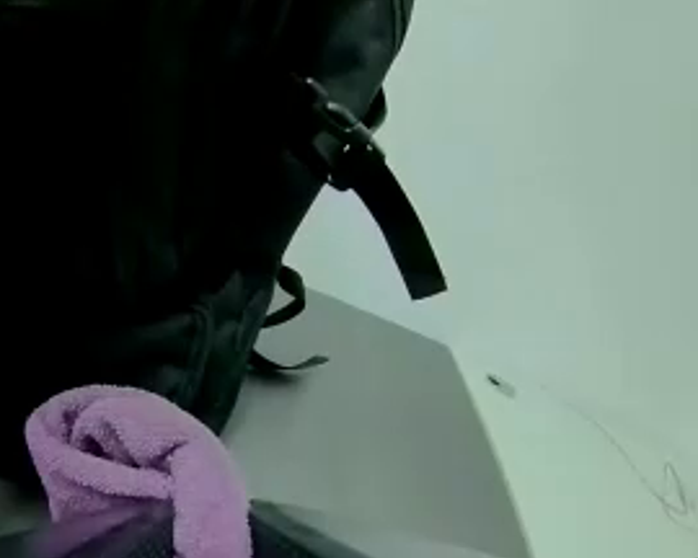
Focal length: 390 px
Distance from camera: which is greater, the bunched purple cloth near <205, 546> or the surface at <520, 14>?
Answer:
The surface at <520, 14>
